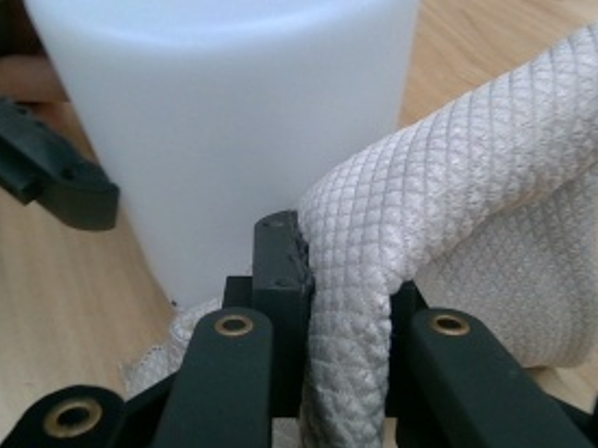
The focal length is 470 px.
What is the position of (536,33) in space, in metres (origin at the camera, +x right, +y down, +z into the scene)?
(0.137, -0.111, 0.281)

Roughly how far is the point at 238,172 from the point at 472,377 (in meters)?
0.052

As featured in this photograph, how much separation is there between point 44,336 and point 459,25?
0.907 ft

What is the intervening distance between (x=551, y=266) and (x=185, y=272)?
90mm

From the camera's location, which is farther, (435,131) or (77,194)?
(77,194)

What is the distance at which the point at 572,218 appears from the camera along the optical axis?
0.099m

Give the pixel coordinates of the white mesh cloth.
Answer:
[479,188]

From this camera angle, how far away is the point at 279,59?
3.37 inches

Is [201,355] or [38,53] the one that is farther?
[38,53]

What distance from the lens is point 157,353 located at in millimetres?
161

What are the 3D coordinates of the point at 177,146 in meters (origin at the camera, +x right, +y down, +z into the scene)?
(-0.026, -0.016, 0.100)

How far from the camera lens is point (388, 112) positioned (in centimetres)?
9.7

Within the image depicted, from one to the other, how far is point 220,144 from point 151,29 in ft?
0.088

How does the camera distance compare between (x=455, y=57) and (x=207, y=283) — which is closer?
(x=207, y=283)

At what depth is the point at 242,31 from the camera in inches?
3.21

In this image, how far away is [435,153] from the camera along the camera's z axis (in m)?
0.081

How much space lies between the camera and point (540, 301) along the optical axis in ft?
0.384

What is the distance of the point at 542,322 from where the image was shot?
0.123 m
